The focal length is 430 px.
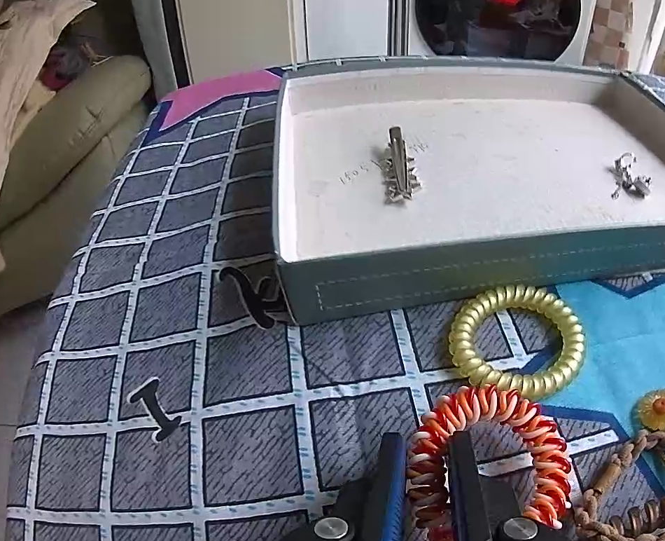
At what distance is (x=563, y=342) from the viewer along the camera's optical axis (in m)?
0.154

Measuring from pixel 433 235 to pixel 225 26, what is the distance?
92.1 cm

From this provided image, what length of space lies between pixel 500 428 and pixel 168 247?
0.192 m

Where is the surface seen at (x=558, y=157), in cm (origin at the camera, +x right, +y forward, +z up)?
(14.4, 25.1, 8.0)

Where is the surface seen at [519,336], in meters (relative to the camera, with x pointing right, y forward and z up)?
(0.075, 0.161, -0.026)

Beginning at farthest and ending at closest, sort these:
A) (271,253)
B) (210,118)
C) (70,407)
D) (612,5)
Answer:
(612,5), (210,118), (271,253), (70,407)

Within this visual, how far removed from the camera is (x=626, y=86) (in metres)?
0.295

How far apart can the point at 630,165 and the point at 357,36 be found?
1.143 m

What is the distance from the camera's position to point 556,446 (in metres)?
0.108

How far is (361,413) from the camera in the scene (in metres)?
0.147

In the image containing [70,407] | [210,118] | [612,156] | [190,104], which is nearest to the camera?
[70,407]

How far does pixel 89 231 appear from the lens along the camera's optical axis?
0.255m

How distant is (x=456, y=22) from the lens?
1076 mm

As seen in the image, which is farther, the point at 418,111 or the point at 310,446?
the point at 418,111

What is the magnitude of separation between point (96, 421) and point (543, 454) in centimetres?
17.6

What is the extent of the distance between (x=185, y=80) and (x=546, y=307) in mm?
1052

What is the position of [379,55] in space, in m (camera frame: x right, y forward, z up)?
(0.110, 1.216, 0.665)

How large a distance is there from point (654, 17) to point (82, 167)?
178.7 centimetres

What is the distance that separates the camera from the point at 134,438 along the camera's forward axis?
0.153 metres

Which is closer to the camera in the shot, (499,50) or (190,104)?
(190,104)

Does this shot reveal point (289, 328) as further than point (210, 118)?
No

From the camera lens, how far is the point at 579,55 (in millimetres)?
1104

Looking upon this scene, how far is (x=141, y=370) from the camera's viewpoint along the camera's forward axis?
17.7 cm
